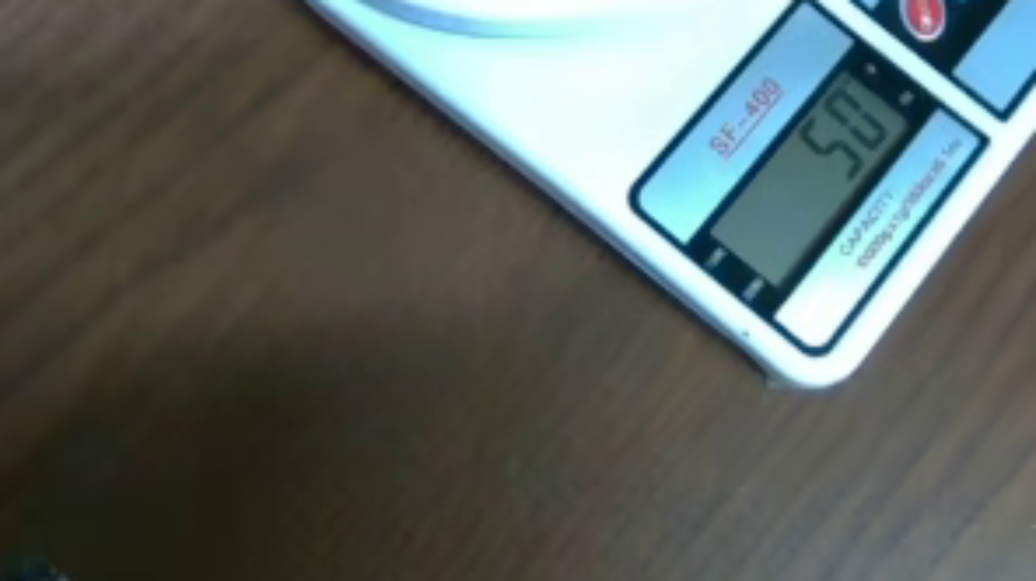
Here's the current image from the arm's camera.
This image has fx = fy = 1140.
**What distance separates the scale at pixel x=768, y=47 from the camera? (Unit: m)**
0.260 m

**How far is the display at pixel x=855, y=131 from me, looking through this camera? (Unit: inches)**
10.1 in

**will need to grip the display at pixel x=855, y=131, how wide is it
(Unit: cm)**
1.9 cm

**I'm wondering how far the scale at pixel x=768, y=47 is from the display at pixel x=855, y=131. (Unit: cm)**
2.8 cm

